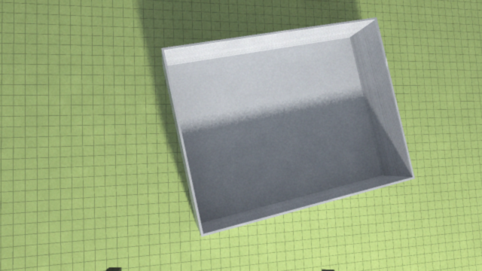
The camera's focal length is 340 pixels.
Q1. What's the camera's distance to the bin located at <285, 121> (inches)? No need to be exact.
A1. approximately 19 in

Q2. What distance is the surface at <190, 29> from the camera at (inches)? No need to be exact.
A2. approximately 18 in

Q3. Looking from the camera, how much further away is the surface at <442, 146> than the surface at <248, 185> (inches)? No need to be exact.
A3. approximately 3 in

Q4. Checking: how far is the surface at <248, 185> from the bin located at <285, 121> (inches)? No need to be exact.
A4. approximately 4 in

Q5. Distance from the surface at <442, 146> to the surface at <68, 61> (inches)? No need to be exact.
A5. approximately 22 in

